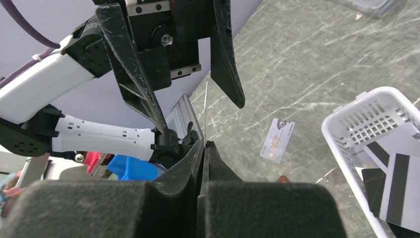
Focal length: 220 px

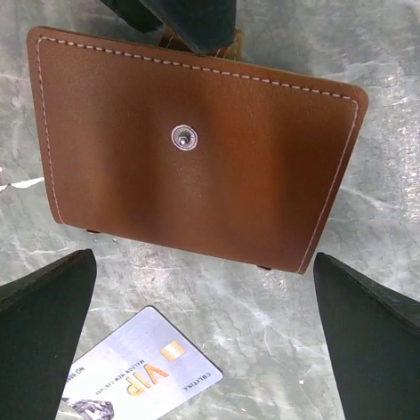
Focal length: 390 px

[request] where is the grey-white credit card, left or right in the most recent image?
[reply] left
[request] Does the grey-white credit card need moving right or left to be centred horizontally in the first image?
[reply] left
